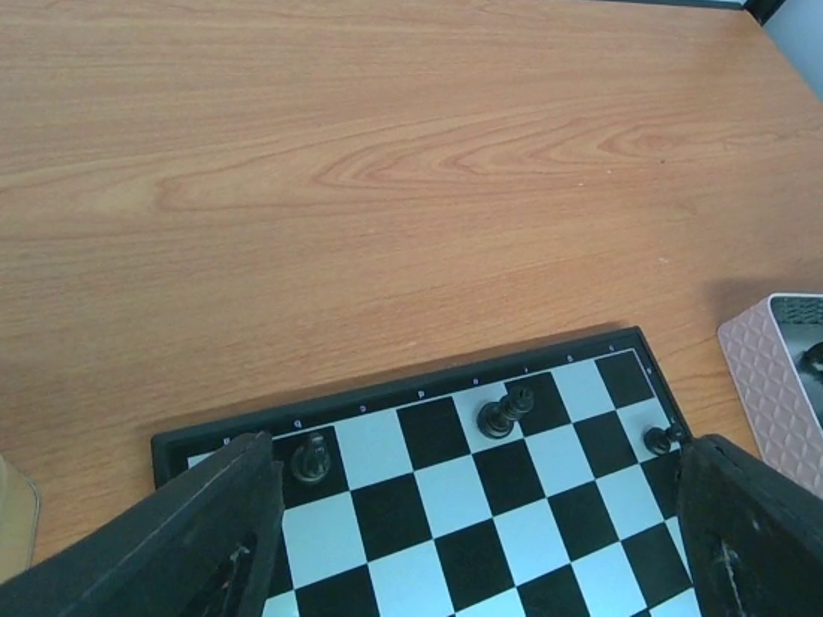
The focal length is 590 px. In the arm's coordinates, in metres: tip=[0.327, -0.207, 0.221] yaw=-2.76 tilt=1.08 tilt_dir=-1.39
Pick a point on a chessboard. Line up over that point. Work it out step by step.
Chessboard: pixel (433, 519)
Going straight down, the gripper lands at: (320, 589)
Error right in the picture ≈ 0.048 m
Error up in the picture ≈ 0.030 m
Picture right, in the arm's axes = (cos(yaw), sin(yaw)) = (cos(-2.76), sin(-2.76)) = (-0.928, -0.372)
Picture up, in the arm's axes = (-sin(yaw), cos(yaw)) = (0.372, -0.928)
Move = error right × picture right + error up × picture up = 0.048 × (-0.928, -0.372) + 0.030 × (0.372, -0.928) = (-0.033, -0.046) m
Goal = tip + move = (0.327, -0.207) + (-0.033, -0.046) = (0.294, -0.253) m
Distance to move = √((-0.033)² + (-0.046)²) = 0.057 m
Lined up already (within 0.02 m)? 0.057 ≥ 0.02, so no
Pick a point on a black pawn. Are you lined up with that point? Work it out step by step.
Black pawn: pixel (499, 416)
Going straight down, the gripper lands at: (320, 589)
Error right in the picture ≈ 0.076 m
Error up in the picture ≈ 0.078 m
Picture right, in the arm's axes = (cos(yaw), sin(yaw)) = (cos(-2.76), sin(-2.76)) = (-0.928, -0.372)
Picture up, in the arm's axes = (-sin(yaw), cos(yaw)) = (0.372, -0.928)
Move = error right × picture right + error up × picture up = 0.076 × (-0.928, -0.372) + 0.078 × (0.372, -0.928) = (-0.042, -0.101) m
Goal = tip + move = (0.327, -0.207) + (-0.042, -0.101) = (0.285, -0.308) m
Distance to move = √((-0.042)² + (-0.101)²) = 0.109 m
Lined up (within 0.02 m)? 0.109 ≥ 0.02, so no
